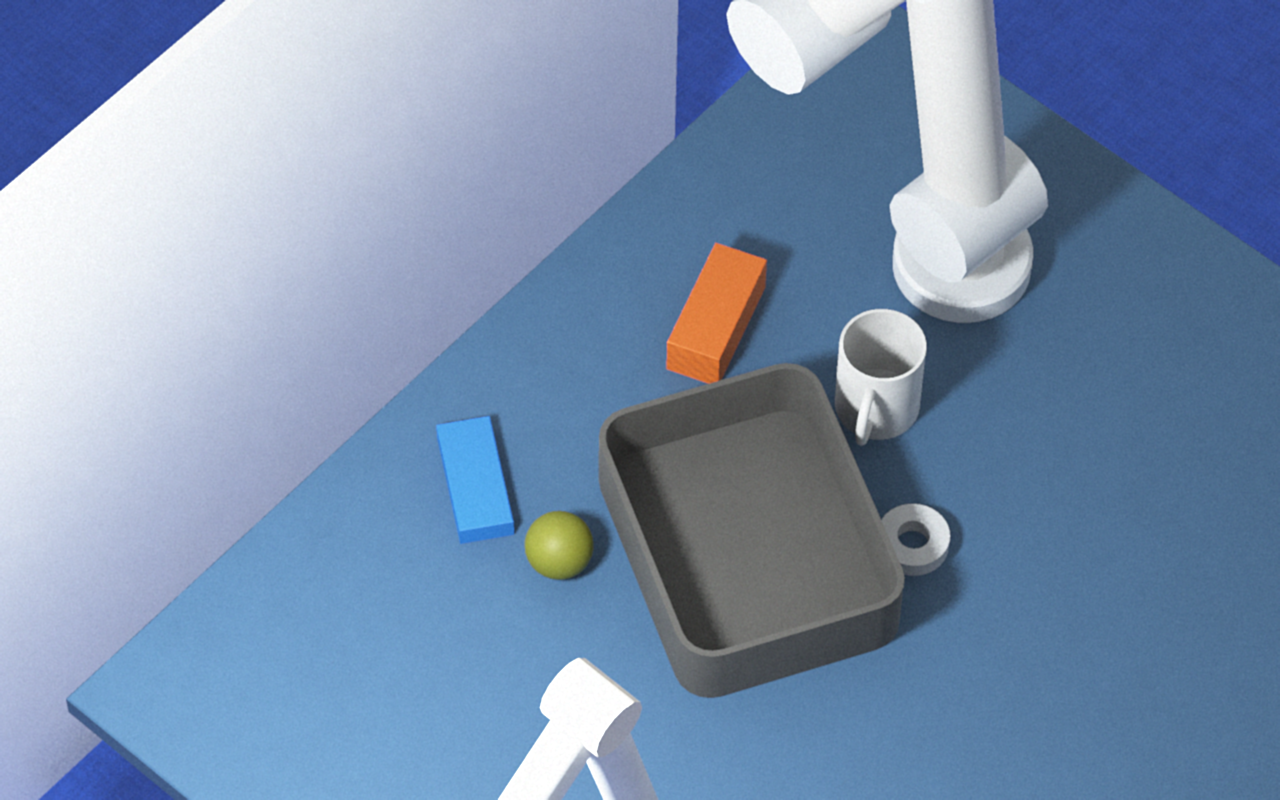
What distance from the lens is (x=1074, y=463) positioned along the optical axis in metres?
4.48

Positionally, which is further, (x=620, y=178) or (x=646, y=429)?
(x=620, y=178)

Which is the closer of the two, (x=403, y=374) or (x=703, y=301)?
(x=703, y=301)

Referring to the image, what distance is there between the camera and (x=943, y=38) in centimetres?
428.6

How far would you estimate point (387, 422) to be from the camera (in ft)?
14.77

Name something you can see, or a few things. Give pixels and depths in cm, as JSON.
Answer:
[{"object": "bin", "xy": [749, 530], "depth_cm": 443.5}, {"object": "block", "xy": [475, 480], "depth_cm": 443.5}]

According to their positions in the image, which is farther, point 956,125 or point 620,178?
point 620,178

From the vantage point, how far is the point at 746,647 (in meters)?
4.28

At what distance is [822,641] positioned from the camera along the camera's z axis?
14.157ft

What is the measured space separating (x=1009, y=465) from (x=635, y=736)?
478 mm

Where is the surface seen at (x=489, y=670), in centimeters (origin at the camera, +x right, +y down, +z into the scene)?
(-14.4, 25.9, 435.1)

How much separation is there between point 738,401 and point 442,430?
292 millimetres

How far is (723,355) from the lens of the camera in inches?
177.19

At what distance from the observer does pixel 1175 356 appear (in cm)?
455.3

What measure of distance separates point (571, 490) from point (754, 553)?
0.19 m

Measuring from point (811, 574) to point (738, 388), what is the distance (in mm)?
197

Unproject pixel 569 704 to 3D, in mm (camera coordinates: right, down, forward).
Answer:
(-56, 243, 3638)

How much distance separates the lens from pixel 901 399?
4.44 metres
